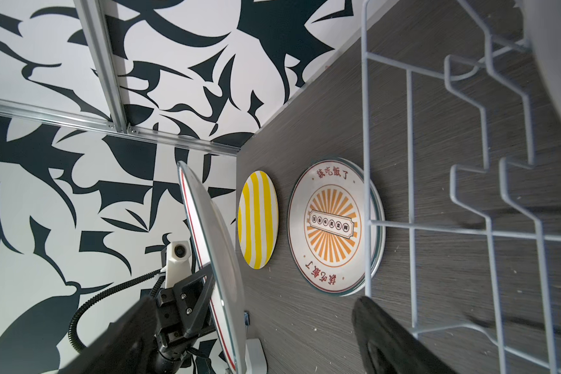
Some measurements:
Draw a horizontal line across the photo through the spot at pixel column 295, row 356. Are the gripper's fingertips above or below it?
Above.

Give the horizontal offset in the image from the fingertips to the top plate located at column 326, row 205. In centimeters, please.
right by 11.2

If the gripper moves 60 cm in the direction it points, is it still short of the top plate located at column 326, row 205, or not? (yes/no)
No.

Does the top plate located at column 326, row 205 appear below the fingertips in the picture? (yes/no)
No.

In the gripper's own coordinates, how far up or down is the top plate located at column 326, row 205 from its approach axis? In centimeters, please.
down by 11.5

